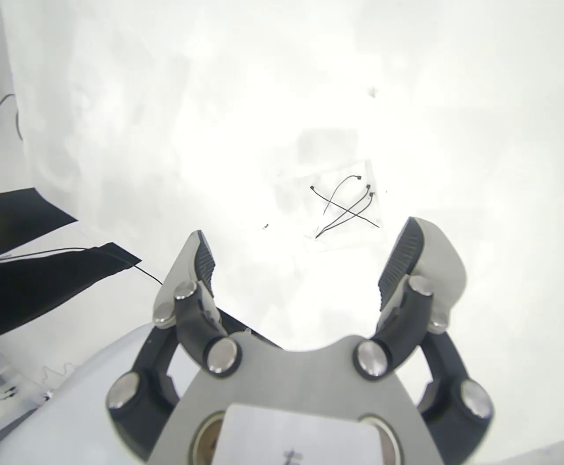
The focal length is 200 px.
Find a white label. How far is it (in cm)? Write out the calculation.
Pixel: (255, 435)
Edge pixels: (220, 434), (378, 434)
Size in the image = 378 - 220 = 158 px
True size ≈ 3.4 cm
Distance = focal length × true size / size in the image = 200 × 3.4 / 158 = 4.3 cm
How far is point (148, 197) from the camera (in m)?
0.320
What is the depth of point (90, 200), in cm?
35.4
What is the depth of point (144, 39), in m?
0.244
